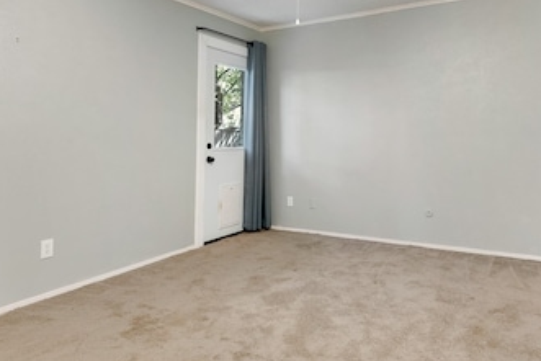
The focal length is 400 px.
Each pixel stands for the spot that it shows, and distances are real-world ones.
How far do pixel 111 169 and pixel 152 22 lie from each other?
4.41 feet

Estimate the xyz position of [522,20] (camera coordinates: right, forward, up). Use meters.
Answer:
(2.25, 3.14, 1.43)

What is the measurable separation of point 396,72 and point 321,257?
78.3 inches

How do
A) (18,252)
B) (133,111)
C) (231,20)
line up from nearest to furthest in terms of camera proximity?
(18,252) → (133,111) → (231,20)

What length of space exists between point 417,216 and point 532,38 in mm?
1956

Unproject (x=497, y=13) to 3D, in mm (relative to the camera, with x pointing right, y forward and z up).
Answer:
(2084, 3243, 1526)

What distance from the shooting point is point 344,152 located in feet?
14.1

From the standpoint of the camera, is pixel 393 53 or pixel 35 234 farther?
pixel 393 53

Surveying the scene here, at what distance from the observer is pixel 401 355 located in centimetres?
206

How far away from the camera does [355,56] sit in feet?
13.5

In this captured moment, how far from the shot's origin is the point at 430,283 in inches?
117

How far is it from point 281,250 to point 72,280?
1.73 meters

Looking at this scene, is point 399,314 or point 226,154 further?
point 226,154

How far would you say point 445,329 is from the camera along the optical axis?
2282 millimetres

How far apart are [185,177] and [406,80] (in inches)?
94.2

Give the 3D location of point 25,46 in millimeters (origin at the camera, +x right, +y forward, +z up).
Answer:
(-1611, 2832, 923)

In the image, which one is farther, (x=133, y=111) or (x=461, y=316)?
(x=133, y=111)

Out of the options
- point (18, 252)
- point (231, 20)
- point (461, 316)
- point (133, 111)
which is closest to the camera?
point (461, 316)

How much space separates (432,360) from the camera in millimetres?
1989

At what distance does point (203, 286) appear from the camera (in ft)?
10.3

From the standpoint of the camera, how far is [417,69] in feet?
12.3

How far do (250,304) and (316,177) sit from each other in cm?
206

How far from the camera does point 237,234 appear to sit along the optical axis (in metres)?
4.66
